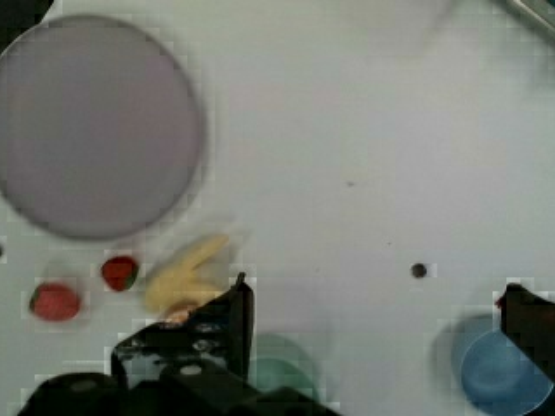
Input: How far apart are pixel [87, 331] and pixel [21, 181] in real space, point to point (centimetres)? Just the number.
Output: 17.9
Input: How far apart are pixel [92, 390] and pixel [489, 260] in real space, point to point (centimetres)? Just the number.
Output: 59.1
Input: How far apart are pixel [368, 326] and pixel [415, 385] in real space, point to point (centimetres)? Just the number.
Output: 8.5
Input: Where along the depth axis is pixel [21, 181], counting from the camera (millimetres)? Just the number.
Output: 538
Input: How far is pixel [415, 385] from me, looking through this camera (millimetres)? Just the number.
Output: 611
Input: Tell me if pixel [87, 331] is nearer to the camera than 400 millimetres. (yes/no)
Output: No.
